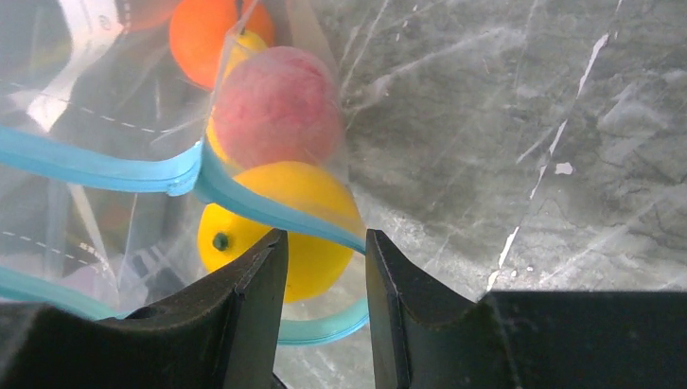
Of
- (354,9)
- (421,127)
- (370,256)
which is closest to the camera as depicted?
(370,256)

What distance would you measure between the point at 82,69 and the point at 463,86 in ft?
1.003

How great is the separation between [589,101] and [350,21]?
6.28 inches

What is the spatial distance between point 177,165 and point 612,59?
18.8cm

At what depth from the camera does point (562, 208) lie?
200mm

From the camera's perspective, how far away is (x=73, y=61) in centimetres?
33.1

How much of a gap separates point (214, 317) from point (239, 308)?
0.035 feet

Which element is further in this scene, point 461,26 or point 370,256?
point 461,26

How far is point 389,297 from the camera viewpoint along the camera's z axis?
8.5cm

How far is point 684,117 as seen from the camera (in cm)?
16.7

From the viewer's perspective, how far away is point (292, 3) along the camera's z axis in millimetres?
305

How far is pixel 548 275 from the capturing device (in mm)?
207

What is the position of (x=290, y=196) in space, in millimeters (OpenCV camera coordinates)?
(-21, 1, 164)

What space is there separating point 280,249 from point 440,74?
157mm

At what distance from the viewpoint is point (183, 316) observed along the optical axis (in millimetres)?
70

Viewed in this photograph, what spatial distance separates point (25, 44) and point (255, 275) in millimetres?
347

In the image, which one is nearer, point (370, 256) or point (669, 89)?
point (370, 256)

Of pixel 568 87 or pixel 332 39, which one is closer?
pixel 568 87

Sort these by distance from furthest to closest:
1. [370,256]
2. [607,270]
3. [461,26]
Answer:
1. [461,26]
2. [607,270]
3. [370,256]

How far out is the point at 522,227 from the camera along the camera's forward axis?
0.700 ft

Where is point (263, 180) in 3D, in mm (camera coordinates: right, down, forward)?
(-33, -6, 170)

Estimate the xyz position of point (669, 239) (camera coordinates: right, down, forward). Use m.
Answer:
(0.139, 0.019, 0.174)

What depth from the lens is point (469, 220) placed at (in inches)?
9.16
